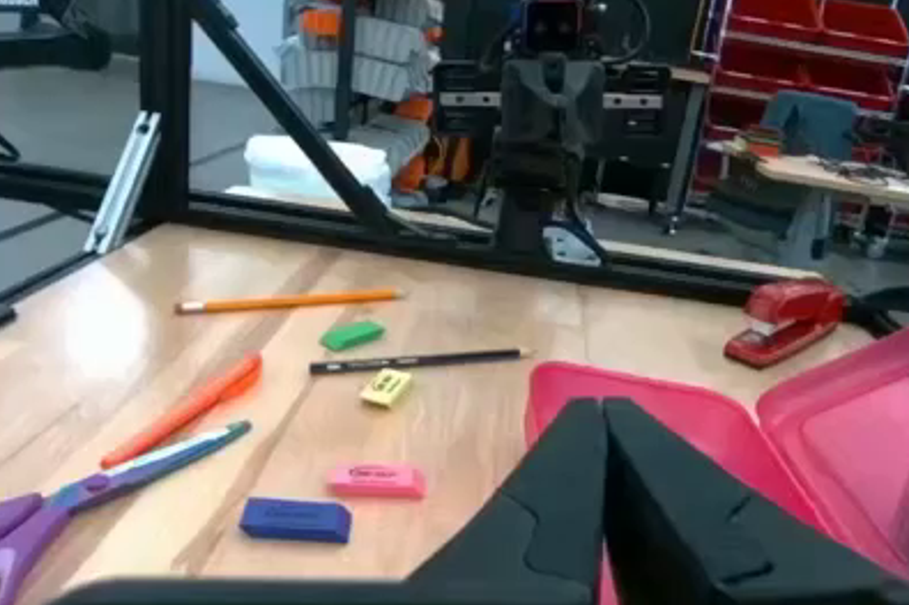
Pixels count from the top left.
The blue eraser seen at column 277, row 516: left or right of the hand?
left

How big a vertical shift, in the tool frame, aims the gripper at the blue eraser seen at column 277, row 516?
down: 16.2 cm

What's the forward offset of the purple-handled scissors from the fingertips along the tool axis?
approximately 16.4 cm

